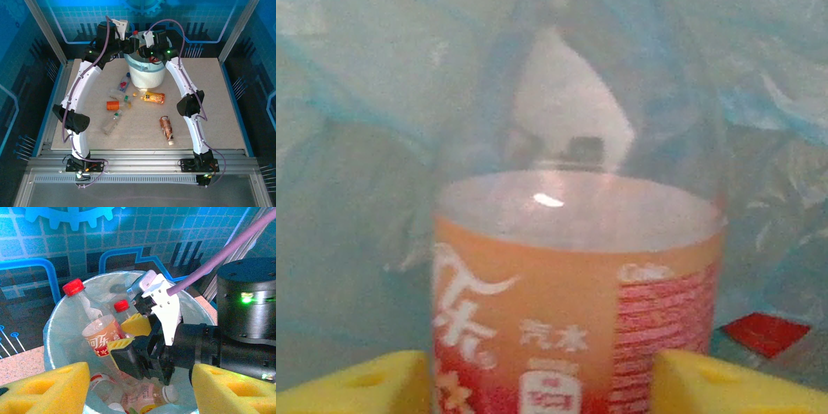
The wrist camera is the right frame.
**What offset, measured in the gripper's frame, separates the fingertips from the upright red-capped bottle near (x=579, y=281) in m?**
Right by 0.006 metres, up by 0.016 metres, forward by 0.005 metres.

